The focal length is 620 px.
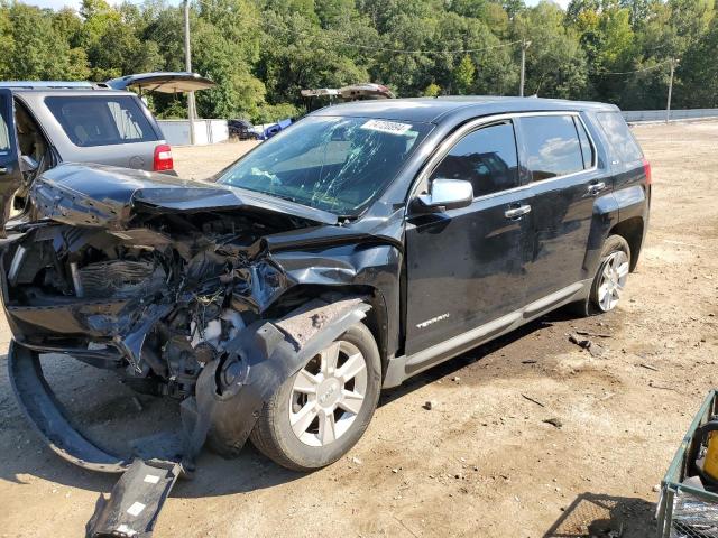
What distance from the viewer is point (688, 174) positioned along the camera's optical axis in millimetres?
15430

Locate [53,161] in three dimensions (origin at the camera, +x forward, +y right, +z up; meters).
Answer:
(6.79, -3.33, 1.17)

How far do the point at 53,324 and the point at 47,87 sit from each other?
458 cm

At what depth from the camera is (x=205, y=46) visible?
174ft

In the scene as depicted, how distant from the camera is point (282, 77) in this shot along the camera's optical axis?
7044 cm

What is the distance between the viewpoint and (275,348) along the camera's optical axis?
2891 mm

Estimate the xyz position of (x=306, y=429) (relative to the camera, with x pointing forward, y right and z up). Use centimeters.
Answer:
(317, -27, -82)

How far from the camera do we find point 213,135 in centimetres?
3928

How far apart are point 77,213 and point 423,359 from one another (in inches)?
80.7

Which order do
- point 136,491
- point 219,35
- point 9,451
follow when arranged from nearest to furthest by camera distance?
point 136,491 → point 9,451 → point 219,35

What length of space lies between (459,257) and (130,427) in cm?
217

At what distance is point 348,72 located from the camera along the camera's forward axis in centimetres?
7038

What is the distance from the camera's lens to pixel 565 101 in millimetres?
5152

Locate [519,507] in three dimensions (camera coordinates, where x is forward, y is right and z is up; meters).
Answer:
(2.96, 0.76, -1.13)

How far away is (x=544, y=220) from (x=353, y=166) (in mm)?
1475

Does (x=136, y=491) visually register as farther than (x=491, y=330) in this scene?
No

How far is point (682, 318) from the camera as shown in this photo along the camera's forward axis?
5516mm

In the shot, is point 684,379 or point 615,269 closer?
point 684,379

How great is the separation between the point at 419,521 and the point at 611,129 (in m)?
3.97

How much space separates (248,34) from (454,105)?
223ft

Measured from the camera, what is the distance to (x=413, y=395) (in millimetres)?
4090

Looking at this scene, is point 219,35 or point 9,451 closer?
point 9,451

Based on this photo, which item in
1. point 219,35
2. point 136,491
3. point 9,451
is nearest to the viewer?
point 136,491
